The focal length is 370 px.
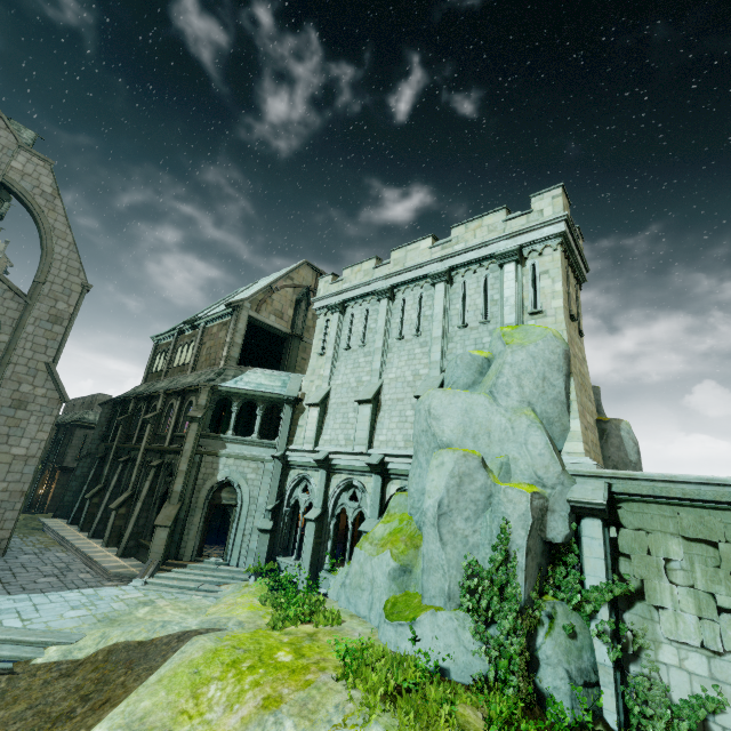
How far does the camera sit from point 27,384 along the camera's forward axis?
18516 mm

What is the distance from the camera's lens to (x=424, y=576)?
1016 cm

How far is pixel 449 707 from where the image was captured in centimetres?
709

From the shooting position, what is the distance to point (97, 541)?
20984mm

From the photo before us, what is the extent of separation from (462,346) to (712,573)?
957 cm

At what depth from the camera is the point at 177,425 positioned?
2100 centimetres

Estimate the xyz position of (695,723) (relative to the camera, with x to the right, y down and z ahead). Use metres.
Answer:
(6.98, 7.59, 7.75)

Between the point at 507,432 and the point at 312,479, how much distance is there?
10133 millimetres

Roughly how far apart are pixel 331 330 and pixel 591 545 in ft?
49.2

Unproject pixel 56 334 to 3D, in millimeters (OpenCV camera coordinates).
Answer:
(-16576, -1685, 19609)

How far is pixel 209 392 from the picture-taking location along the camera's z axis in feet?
65.6

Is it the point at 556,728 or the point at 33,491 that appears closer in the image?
the point at 556,728

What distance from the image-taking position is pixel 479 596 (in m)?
9.36

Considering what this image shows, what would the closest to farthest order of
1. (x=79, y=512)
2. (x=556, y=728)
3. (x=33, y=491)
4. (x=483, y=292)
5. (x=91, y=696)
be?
1. (x=556, y=728)
2. (x=91, y=696)
3. (x=483, y=292)
4. (x=79, y=512)
5. (x=33, y=491)

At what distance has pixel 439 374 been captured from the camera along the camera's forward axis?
15.1 m

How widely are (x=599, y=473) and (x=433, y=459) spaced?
4486 mm

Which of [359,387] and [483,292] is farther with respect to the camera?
[359,387]

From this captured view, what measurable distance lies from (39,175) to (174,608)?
22.9m

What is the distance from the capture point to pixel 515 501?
9.59m

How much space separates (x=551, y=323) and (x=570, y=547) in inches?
286

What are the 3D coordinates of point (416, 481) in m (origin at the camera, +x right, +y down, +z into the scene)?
(1.79, 4.09, 12.88)

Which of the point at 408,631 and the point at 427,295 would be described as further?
the point at 427,295

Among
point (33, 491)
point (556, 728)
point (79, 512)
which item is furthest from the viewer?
point (33, 491)
